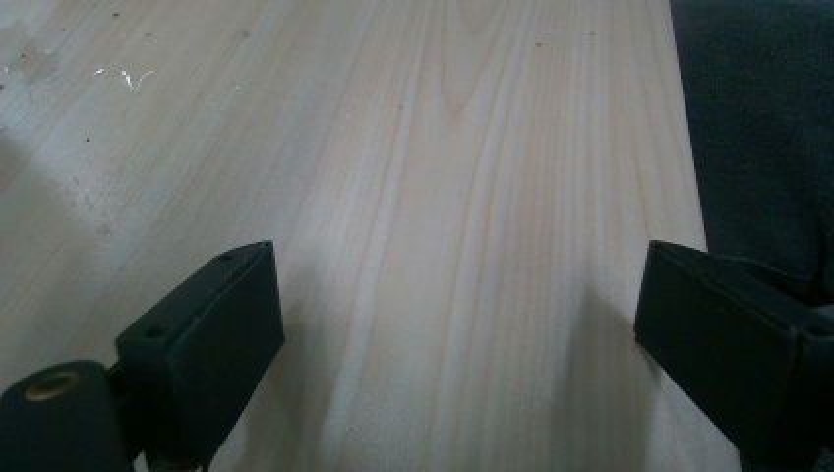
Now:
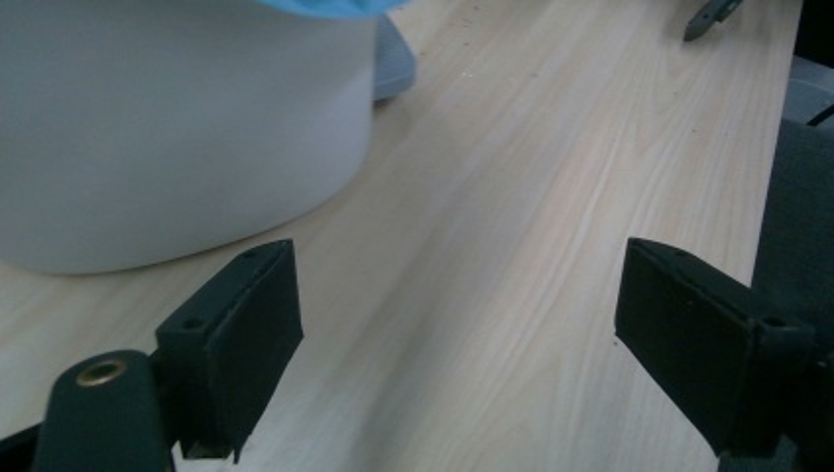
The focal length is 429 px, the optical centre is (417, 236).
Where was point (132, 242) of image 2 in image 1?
out of view
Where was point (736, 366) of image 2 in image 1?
on the gripper
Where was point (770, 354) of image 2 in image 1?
on the gripper
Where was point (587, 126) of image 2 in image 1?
[349, 97]
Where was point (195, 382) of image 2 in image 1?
on the gripper
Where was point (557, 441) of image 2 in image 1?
out of view
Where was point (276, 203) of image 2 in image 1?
out of view
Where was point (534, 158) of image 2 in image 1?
[248, 197]
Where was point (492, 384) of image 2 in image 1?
out of view
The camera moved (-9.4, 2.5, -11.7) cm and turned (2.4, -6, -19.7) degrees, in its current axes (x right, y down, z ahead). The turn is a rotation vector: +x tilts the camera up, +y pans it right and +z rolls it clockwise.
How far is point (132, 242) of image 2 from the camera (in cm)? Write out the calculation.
Match in image 1: out of view, so can't triangulate
Estimated depth ~ 16.5 cm
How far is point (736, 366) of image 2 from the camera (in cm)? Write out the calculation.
Match in image 1: it moves with the camera, so can't triangulate
Estimated depth ~ 6.6 cm
